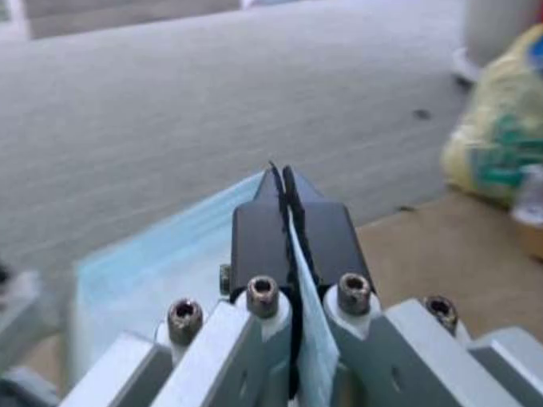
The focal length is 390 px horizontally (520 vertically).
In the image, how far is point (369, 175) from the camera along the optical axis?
1095 millimetres

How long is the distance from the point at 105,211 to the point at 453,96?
130.6 cm

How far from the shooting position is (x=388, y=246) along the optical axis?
859mm

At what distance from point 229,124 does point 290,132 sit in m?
0.219

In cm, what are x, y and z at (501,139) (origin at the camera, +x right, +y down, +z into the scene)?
(51.9, -11.0, 89.0)

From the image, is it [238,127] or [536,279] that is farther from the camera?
[238,127]

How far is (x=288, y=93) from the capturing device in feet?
5.064

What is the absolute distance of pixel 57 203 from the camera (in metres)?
1.005

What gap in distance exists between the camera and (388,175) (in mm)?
1093

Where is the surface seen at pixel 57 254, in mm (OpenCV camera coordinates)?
(-506, 89, 863)

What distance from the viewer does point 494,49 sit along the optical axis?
4.325 feet

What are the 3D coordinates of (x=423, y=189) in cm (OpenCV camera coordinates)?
(40.0, -2.9, 103.8)

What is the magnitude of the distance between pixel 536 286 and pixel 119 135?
1.215 meters

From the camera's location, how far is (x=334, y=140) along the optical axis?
124.8 centimetres

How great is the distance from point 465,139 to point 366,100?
0.575 metres

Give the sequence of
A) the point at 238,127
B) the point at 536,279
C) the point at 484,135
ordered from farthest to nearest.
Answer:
1. the point at 238,127
2. the point at 484,135
3. the point at 536,279

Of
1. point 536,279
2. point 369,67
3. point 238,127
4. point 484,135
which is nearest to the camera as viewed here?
point 536,279

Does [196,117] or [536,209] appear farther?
[196,117]

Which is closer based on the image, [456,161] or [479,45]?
[456,161]

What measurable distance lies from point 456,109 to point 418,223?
0.645m

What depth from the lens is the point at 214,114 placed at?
1403mm

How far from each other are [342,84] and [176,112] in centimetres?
69.2

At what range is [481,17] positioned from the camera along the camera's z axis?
132.8 cm
